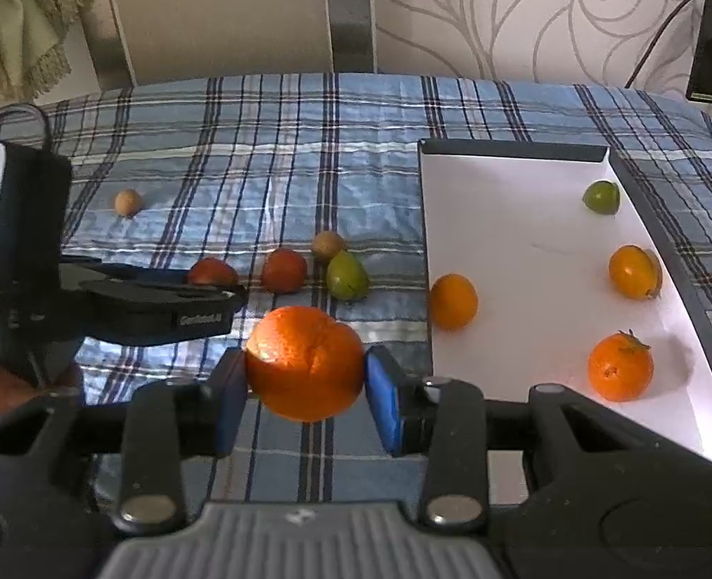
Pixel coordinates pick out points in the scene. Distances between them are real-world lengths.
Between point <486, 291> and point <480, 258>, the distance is 1.2 in.
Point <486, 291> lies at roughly 13.5 in from the camera.
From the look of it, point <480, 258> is 14.3 in from the camera.
